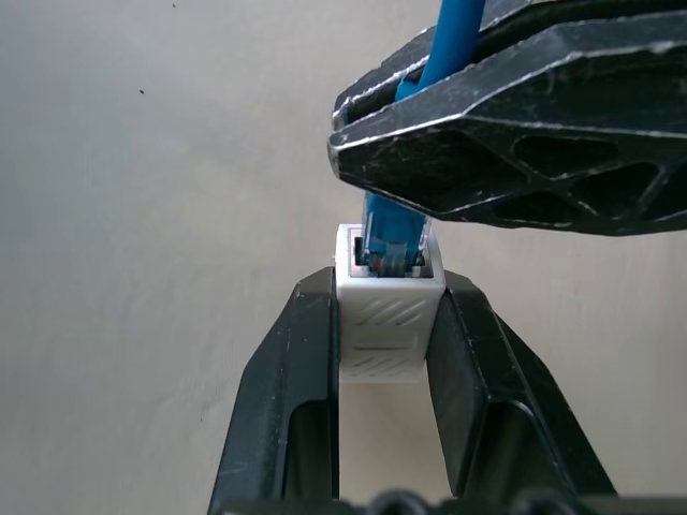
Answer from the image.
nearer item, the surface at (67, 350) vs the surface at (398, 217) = The surface at (398, 217)
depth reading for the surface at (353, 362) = 93mm
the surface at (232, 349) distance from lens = 108mm
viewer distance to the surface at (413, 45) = 66mm
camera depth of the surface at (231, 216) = 120mm
